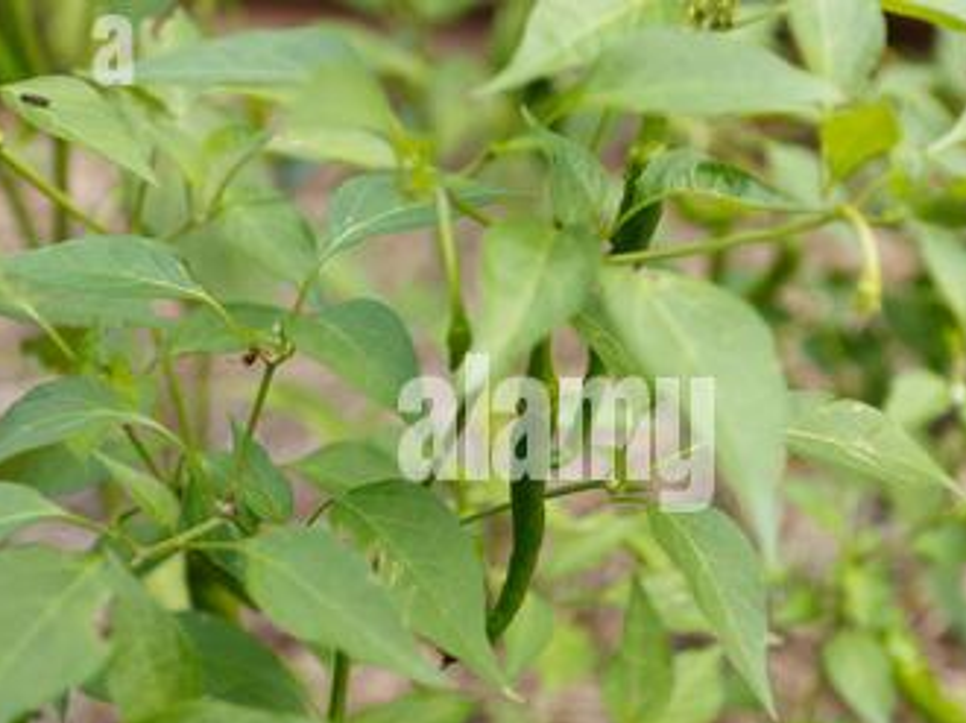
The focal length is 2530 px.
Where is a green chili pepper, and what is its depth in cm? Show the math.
Pixel: (525, 522)
Endpoints: (496, 639), (548, 341)
Span in the image = sqrt((548 - 496)^2 + (639 - 341)^2) = 303 px
Actual span ≈ 8.9 cm
Distance = focal length * actual span / span in the image = 2530 * 8.9 / 303 = 74.3 cm
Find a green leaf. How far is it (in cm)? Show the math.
Pixel: (712, 355)
Endpoints: (648, 270), (774, 551)
Span in the image = sqrt((774 - 648)^2 + (551 - 270)^2) = 308 px
Actual span ≈ 7.3 cm
Distance = focal length * actual span / span in the image = 2530 * 7.3 / 308 = 60.0 cm
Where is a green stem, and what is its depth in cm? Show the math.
Pixel: (721, 241)
Endpoints: (610, 261), (826, 218)
Span in the image = sqrt((826 - 610)^2 + (261 - 218)^2) = 220 px
Actual span ≈ 5.7 cm
Distance = focal length * actual span / span in the image = 2530 * 5.7 / 220 = 65.5 cm
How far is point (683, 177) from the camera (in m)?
0.671
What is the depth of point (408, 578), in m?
0.692
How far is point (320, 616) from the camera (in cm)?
64.0
